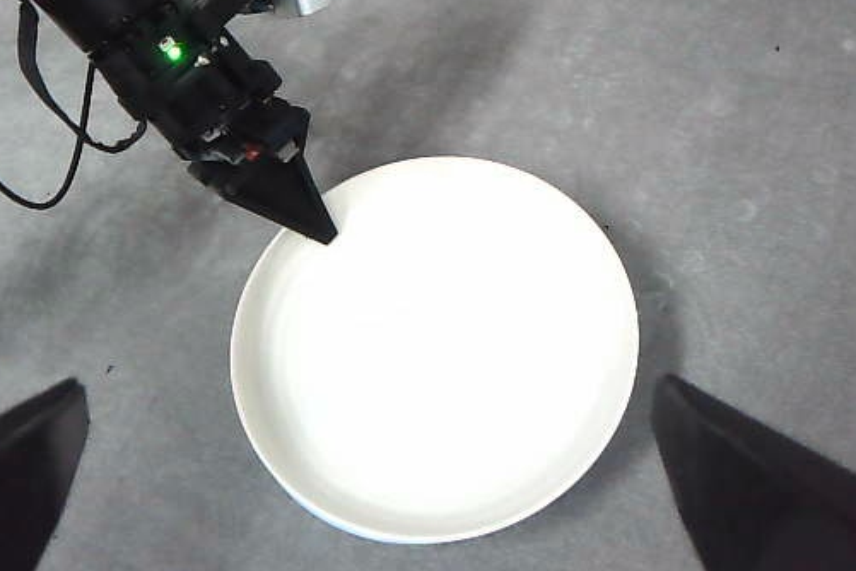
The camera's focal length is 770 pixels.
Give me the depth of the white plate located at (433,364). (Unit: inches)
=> Approx. 16.0 in.
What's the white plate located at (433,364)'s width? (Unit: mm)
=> Approx. 203 mm.
